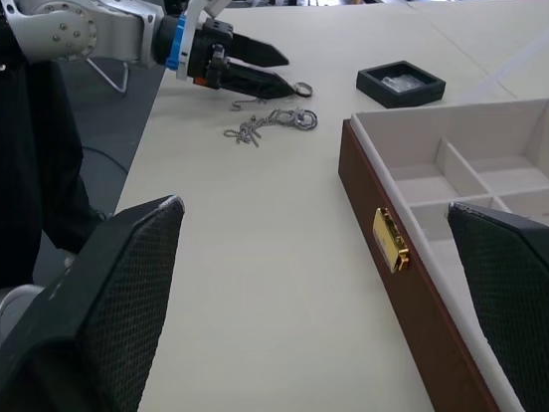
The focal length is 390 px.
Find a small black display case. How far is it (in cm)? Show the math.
Pixel: (370, 84)
Edge pixels: (356, 87), (442, 81)
Size in pixels = √((442 − 356)² + (87 − 81)²) = 86 px
Physical size ≈ 9.1 cm
Depth = focal length × physical size ÷ size in pixels = 390 × 9.1 ÷ 86 = 41.3 cm
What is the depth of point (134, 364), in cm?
7.0
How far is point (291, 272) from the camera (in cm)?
24.5
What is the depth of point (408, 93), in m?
0.39
